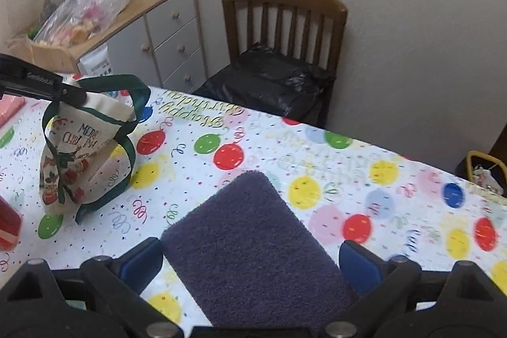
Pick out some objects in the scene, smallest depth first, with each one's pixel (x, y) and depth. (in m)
- dark purple cloth: [243, 255], 0.135 m
- black plastic bag: [263, 78], 0.905 m

